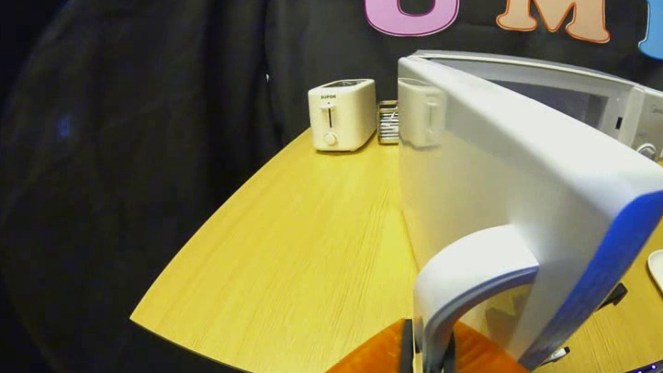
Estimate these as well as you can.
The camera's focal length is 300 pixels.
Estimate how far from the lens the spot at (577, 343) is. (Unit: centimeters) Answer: Approximately 16.1 centimeters.
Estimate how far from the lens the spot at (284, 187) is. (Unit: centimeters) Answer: Approximately 54.2 centimeters.
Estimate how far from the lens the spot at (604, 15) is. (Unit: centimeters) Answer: Approximately 39.3 centimeters.
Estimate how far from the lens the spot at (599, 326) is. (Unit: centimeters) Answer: Approximately 16.3 centimeters.
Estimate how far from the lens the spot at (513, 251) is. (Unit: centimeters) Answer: Approximately 8.3 centimeters.
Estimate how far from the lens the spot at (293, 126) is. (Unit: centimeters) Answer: Approximately 92.9 centimeters.
